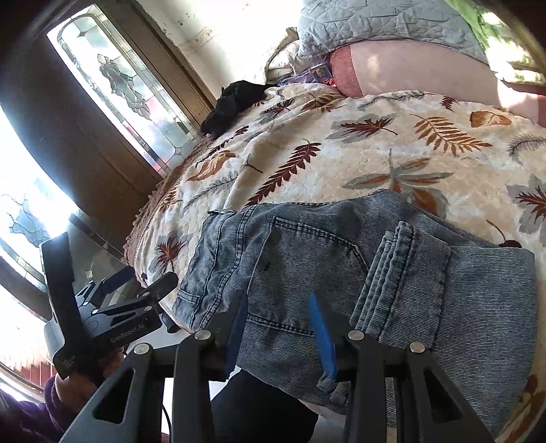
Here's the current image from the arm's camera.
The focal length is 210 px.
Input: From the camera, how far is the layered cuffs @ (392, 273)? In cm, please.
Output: about 16.4 centimetres
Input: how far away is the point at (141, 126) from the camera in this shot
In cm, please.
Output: about 82.2 centimetres
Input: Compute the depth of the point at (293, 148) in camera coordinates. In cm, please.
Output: about 41.6 centimetres
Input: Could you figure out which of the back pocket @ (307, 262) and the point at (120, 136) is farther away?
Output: the point at (120, 136)
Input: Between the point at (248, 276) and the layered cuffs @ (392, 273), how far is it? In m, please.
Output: about 0.145 metres
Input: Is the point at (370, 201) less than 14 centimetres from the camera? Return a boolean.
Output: false
